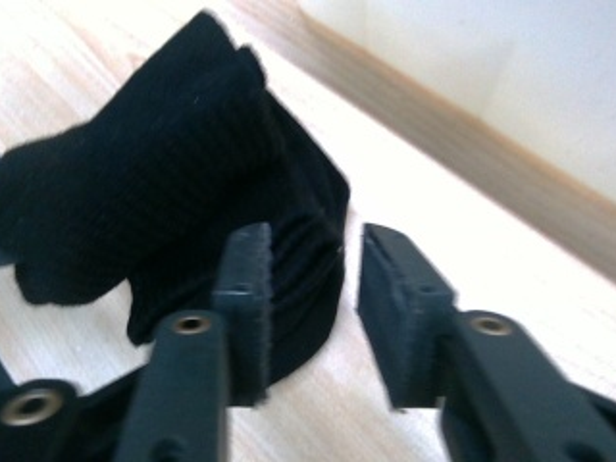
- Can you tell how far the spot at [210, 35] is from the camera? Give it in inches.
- 3.3 inches.
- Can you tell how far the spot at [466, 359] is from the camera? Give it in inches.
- 2.4 inches.
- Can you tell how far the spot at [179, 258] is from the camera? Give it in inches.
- 3.9 inches.
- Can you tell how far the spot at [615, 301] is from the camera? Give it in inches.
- 5.7 inches.
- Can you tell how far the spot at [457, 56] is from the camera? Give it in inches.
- 5.8 inches.
